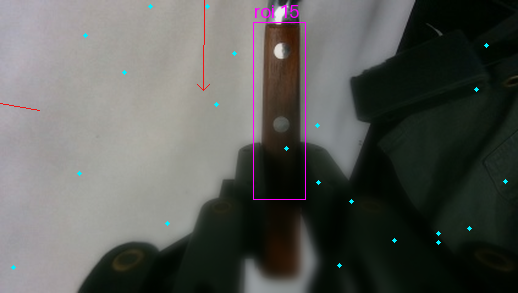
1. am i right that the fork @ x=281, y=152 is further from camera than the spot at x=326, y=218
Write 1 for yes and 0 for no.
1
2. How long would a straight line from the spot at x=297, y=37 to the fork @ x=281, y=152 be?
around 1.5 inches
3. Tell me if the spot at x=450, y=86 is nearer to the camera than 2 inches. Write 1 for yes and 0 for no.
0
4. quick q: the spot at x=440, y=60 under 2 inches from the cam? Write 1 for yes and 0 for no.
0
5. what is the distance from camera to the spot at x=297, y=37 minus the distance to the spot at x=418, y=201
around -5.3 inches
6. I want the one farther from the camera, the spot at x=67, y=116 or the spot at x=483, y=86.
the spot at x=67, y=116
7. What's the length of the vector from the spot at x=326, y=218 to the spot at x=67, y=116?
around 5.7 inches
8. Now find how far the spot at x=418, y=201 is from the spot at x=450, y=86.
around 6.6 inches
